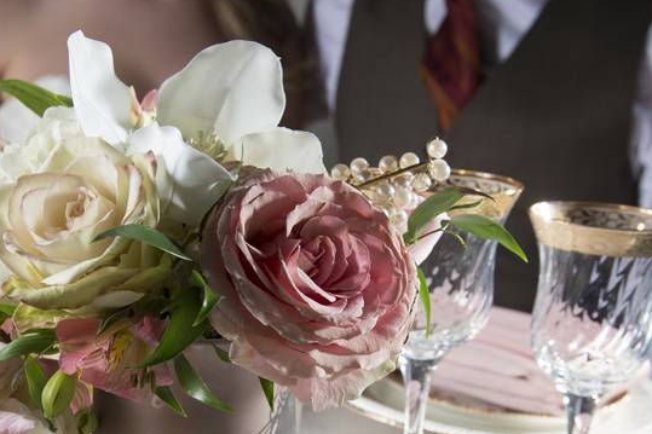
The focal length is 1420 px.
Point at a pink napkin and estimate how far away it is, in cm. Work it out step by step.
Location: (501, 370)
Edge pixels: (440, 363), (644, 375)
Size in the image = √((644 - 440)² + (375 - 363)²) = 204 px
True size ≈ 12.5 cm
Depth = focal length × true size / size in the image = 1420 × 12.5 / 204 = 87.0 cm
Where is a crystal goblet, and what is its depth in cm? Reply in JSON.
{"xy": [419, 362], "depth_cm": 74.3}
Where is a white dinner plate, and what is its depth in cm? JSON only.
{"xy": [526, 427], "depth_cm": 83.2}
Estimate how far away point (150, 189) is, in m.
0.547
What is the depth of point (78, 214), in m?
0.548
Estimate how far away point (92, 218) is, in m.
0.539
